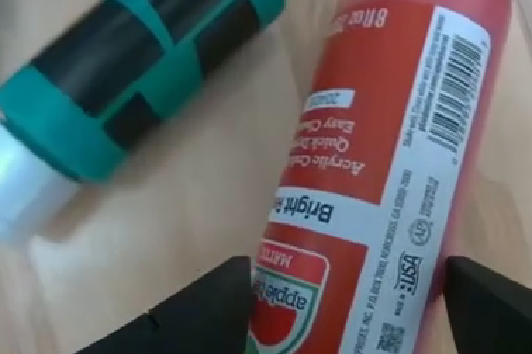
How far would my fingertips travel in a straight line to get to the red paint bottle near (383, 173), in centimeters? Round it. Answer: About 3 centimeters
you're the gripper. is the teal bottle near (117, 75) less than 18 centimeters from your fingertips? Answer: Yes
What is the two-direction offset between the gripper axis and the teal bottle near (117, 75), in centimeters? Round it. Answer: Left by 6 centimeters / up by 4 centimeters
